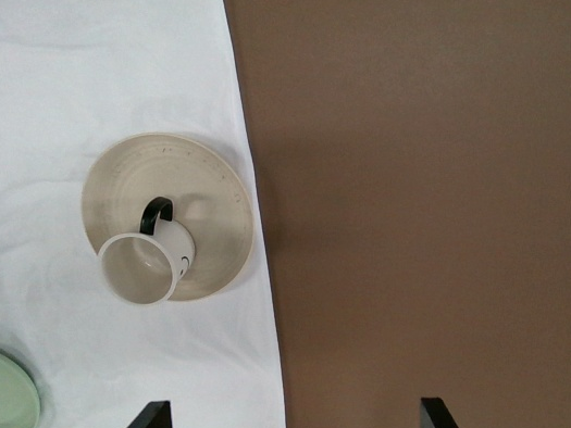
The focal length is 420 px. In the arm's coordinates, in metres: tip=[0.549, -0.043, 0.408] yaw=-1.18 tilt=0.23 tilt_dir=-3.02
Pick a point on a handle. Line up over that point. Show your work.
Handle: pixel (161, 205)
Going straight down, the gripper lands at: (331, 196)
Gap right in the picture ≈ -0.211 m
Gap up in the picture ≈ -0.002 m
Picture right, in the arm's axes = (cos(yaw), sin(yaw)) = (cos(-1.18), sin(-1.18)) = (0.381, -0.925)
Picture up, in the arm's axes = (-sin(yaw), cos(yaw)) = (0.925, 0.381)
Move = gap right · picture right + gap up · picture up = -0.211 · (0.381, -0.925) + (-0.002) · (0.925, 0.381) = (-0.082, 0.194) m
Target = tip + move = (0.549, -0.043) + (-0.082, 0.194) = (0.467, 0.151) m
Distance to move = √((-0.082)² + 0.194²) = 0.211 m
Lined up to begin with (within 0.02 m)? 0.211 ≥ 0.02, so no
